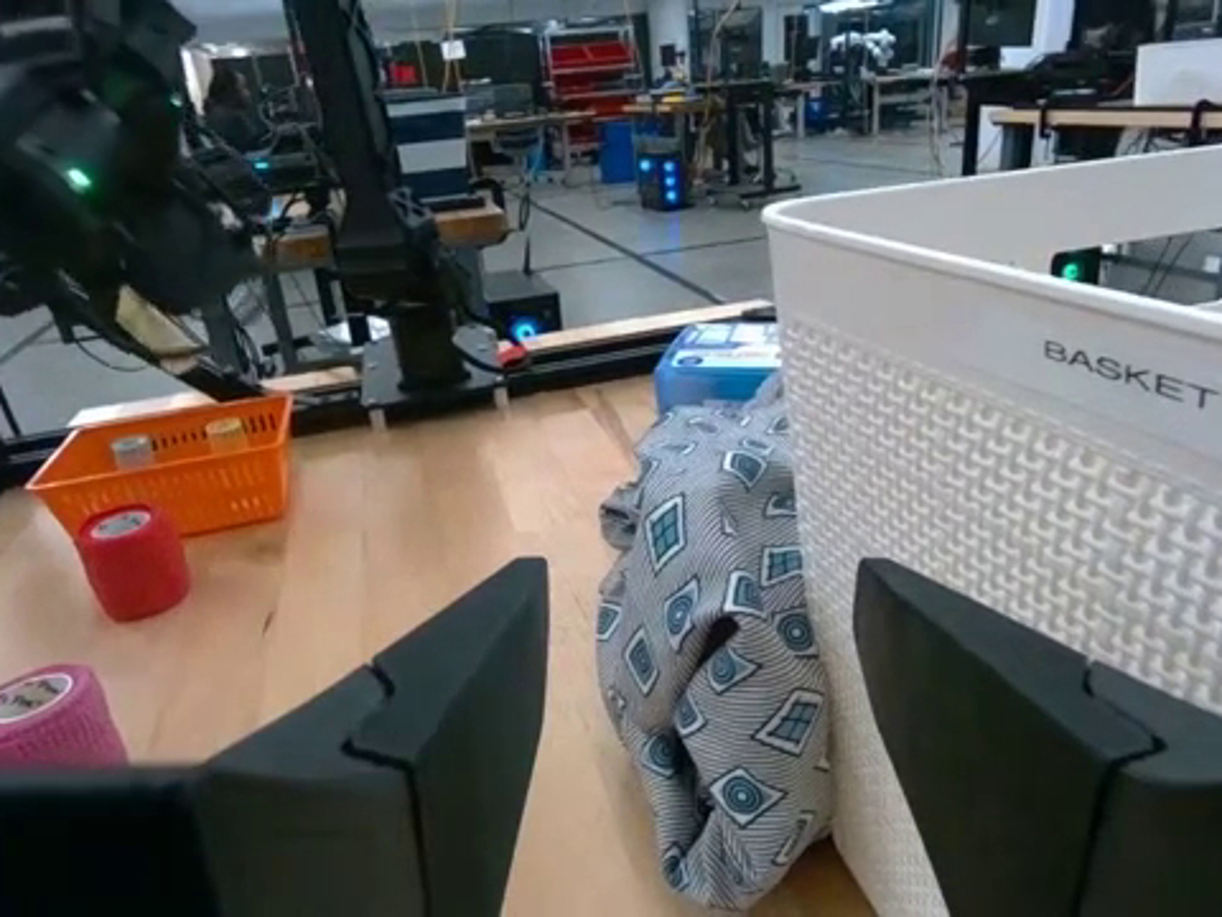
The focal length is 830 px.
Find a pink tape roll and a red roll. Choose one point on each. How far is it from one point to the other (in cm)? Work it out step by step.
Pink tape roll: pixel (36, 724), depth ≈ 30.3 cm
Red roll: pixel (133, 551), depth ≈ 45.5 cm
Offset across the image ≈ 7.3 cm
Depth offset = 45.5 − 30.3 = 15.2 cm
Distance = √(offset across the image² + depth offset²) = √(7.3² + 15.2²) = 16.9 cm
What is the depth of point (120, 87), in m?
0.387
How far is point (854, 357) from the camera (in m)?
0.187
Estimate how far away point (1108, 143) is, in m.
3.480
